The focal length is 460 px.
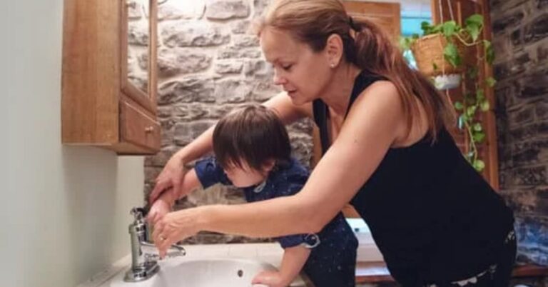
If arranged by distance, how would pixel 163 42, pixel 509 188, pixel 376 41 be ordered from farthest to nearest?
pixel 509 188
pixel 163 42
pixel 376 41

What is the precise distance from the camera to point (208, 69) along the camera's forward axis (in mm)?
1887

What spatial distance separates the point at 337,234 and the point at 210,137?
434mm

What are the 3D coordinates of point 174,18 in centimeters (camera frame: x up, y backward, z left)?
(51, -187, 41)

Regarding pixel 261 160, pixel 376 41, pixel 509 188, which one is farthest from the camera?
pixel 509 188

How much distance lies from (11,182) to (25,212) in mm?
75

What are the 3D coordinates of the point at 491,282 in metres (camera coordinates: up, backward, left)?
(-0.28, -0.93, -0.44)

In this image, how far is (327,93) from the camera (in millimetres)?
988

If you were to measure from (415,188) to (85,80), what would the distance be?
2.28ft

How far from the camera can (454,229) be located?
93 cm

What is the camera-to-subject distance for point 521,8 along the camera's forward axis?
2.11 metres

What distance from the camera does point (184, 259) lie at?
52.1 inches

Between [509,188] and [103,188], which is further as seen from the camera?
[509,188]

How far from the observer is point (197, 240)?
5.92 ft

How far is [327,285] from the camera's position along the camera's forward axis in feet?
3.69

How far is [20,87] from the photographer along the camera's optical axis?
2.48ft

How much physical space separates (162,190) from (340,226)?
48cm

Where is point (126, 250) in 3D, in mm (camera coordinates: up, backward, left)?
(-346, -1480, 475)

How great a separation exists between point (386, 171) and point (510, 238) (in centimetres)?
32

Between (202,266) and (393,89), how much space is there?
30.2 inches

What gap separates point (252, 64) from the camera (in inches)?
74.9

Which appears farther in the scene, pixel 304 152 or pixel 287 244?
pixel 304 152

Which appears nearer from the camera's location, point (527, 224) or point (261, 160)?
point (261, 160)
